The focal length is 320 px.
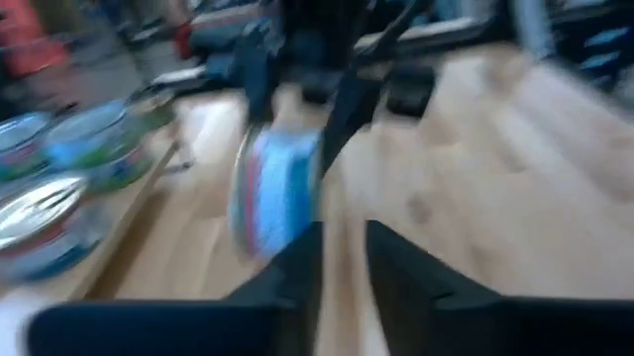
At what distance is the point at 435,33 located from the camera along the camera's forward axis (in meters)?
0.605

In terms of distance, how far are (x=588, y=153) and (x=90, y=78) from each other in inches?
178.36

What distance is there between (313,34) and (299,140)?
0.291 ft

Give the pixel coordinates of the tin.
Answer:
(275,193)

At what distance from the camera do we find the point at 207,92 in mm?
644

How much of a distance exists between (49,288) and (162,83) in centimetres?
55.8

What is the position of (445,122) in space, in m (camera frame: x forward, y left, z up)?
(0.397, -0.156, 0.074)

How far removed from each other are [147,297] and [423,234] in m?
0.240

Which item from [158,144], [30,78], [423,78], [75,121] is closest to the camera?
[423,78]

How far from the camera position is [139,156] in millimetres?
337

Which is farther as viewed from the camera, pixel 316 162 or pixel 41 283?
pixel 41 283

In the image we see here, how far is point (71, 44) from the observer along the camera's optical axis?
12.323 feet

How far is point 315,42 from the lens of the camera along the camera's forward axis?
217 millimetres

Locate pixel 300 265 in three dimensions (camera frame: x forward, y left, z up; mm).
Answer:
(72, 4, -19)

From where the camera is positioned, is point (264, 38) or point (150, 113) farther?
point (150, 113)

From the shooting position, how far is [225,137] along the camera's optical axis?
0.476 meters

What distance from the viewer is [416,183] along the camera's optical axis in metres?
0.320

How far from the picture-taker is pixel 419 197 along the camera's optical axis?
30.4cm
